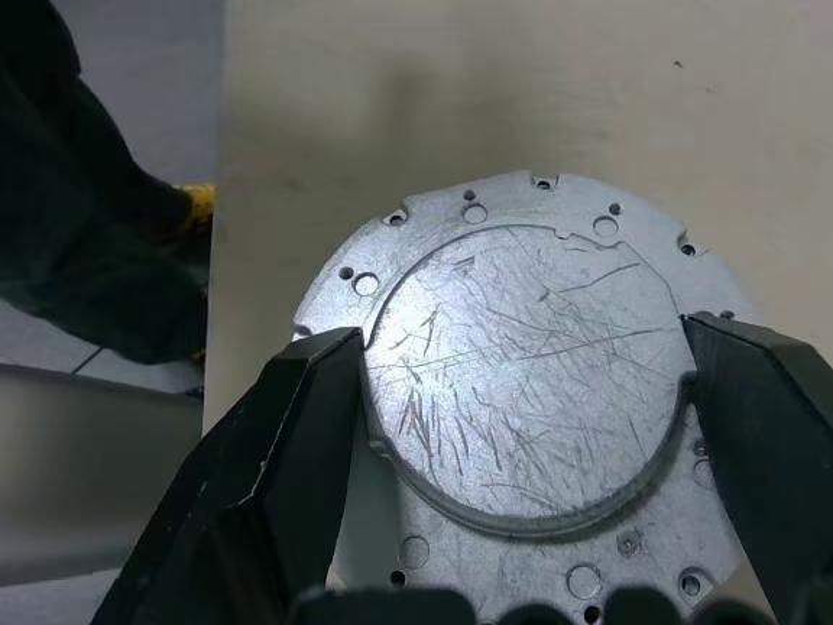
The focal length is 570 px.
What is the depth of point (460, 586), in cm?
8.4
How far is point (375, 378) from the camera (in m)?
0.098
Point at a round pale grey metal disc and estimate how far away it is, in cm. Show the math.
Position in the image: (515, 300)
Opposite edges: (517, 172), (540, 598)
Apparent size = sqrt((540 - 517)^2 + (598 - 172)^2) = 427 px
Actual size ≈ 7.5 cm
Depth = focal length * actual size / apparent size = 570 * 7.5 / 427 = 10.0 cm
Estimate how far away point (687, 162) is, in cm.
15.8
